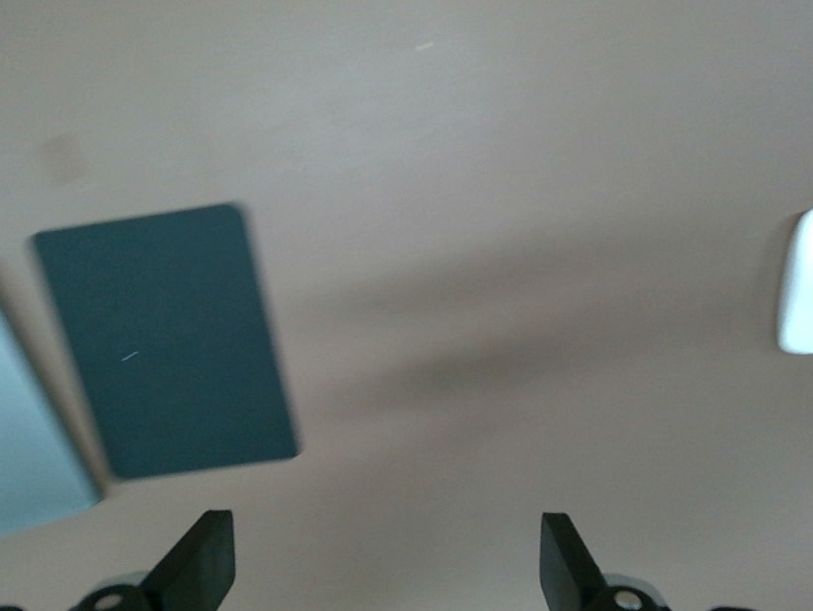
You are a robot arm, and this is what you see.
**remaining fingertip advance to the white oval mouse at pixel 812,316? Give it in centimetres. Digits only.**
23.8

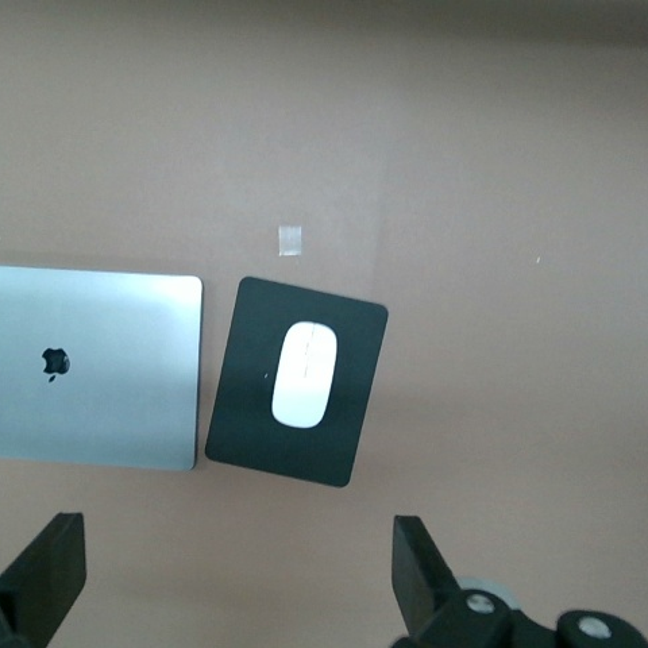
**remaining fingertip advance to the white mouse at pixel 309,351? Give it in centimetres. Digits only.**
40.1

